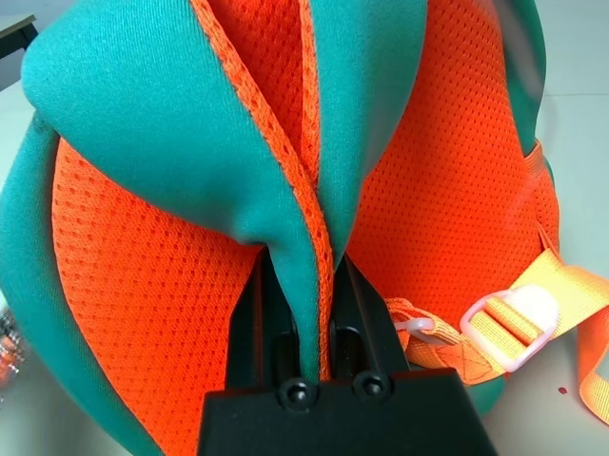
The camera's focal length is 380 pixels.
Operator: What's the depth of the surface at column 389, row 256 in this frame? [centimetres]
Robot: 16.4 cm
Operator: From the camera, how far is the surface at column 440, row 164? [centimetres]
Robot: 15.6 cm
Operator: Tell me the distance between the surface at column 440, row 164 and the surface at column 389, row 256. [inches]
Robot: 1.7 in
